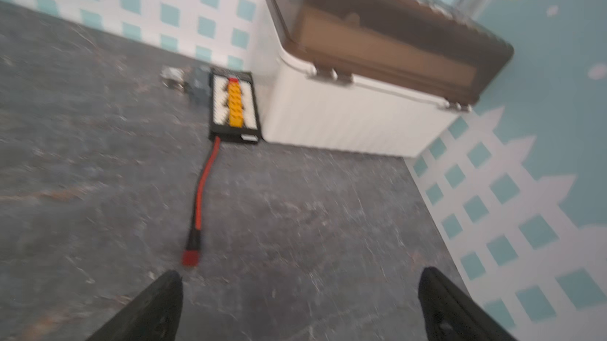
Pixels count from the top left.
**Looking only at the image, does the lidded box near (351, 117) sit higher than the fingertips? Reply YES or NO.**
YES

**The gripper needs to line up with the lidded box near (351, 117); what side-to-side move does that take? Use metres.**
right 0.073 metres

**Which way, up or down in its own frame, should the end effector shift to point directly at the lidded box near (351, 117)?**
down

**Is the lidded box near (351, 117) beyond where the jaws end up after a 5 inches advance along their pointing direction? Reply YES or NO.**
YES

